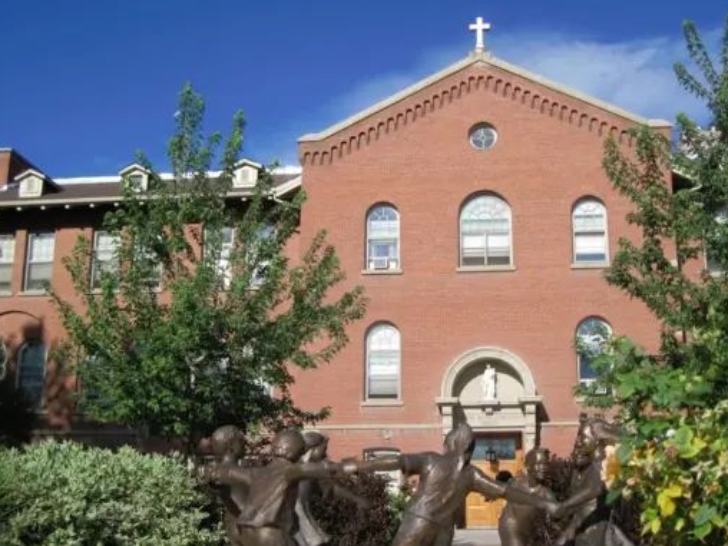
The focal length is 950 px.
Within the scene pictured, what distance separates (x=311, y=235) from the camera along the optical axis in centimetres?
2561

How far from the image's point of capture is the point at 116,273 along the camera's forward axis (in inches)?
669

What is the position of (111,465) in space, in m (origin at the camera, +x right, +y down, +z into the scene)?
(-3.17, 2.41, 12.08)

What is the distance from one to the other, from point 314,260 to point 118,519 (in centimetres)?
748

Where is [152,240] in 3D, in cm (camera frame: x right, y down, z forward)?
(-360, -56, 1642)

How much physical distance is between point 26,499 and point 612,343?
7.66 meters

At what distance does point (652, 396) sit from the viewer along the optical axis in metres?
4.83

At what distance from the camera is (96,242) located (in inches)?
1118

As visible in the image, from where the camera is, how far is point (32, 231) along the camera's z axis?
28.9 m

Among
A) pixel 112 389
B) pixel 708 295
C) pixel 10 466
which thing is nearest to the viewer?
pixel 10 466

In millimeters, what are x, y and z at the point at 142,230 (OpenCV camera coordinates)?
(-3794, -738, 16508)

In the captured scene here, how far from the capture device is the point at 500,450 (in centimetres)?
2418

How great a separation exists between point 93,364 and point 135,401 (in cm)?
166

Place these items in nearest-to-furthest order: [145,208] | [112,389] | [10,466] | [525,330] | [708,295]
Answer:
[10,466]
[708,295]
[112,389]
[145,208]
[525,330]

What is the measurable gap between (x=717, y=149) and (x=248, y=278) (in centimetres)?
777

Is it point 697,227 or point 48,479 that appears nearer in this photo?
point 48,479

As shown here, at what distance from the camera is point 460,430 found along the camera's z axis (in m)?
7.55

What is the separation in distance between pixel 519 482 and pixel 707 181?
6.18m

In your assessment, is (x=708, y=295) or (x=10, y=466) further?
(x=708, y=295)

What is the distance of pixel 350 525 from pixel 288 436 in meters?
6.46

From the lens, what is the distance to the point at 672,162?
46.9 feet

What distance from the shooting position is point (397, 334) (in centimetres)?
2484

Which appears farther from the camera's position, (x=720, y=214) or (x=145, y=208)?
(x=145, y=208)
